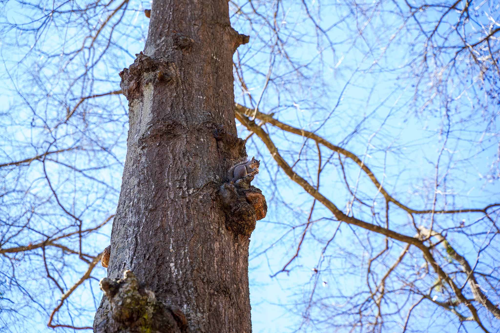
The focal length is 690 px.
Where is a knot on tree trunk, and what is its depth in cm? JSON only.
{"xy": [146, 74], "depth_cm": 346.5}
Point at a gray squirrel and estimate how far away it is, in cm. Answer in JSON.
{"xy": [244, 169], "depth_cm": 331.6}
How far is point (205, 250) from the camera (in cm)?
281.0
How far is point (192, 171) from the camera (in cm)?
305.9
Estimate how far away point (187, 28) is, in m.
3.874
